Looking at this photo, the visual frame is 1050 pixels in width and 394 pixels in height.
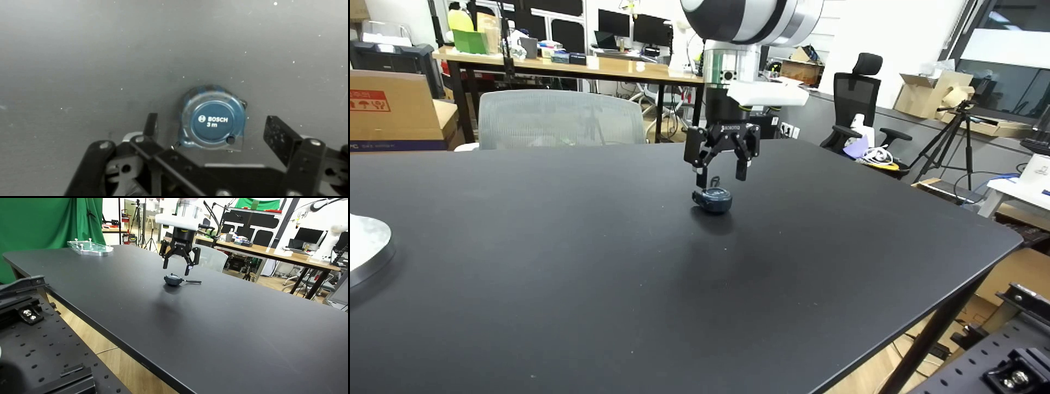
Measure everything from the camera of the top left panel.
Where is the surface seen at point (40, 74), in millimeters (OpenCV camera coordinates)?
(-139, -25, 207)

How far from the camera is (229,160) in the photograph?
0.225 m

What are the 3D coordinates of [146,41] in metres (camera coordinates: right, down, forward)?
(-0.028, -0.058, 0.199)

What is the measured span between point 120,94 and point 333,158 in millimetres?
180

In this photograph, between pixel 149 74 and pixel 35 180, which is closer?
pixel 149 74

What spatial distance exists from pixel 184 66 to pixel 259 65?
3.01 inches

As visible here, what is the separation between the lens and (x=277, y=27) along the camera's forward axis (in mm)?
196

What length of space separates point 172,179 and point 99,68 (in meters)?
0.157

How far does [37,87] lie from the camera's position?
0.209 m

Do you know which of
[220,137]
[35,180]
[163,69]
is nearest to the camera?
[220,137]

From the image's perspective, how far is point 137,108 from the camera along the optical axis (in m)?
0.213

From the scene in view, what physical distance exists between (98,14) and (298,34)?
19.7cm

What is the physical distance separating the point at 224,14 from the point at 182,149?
146mm

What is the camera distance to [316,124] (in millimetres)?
216

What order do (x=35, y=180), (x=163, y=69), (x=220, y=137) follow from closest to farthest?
(x=220, y=137) < (x=163, y=69) < (x=35, y=180)

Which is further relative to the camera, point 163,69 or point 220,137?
point 163,69

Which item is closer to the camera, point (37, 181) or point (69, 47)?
point (69, 47)

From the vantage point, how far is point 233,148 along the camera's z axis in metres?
0.189

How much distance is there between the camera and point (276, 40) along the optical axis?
19.8cm

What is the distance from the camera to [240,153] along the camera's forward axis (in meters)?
0.223

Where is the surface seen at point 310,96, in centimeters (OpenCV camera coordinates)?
(14.3, -0.3, 21.0)

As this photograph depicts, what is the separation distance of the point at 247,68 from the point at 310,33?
6.8 cm

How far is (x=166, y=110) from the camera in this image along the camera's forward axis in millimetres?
214
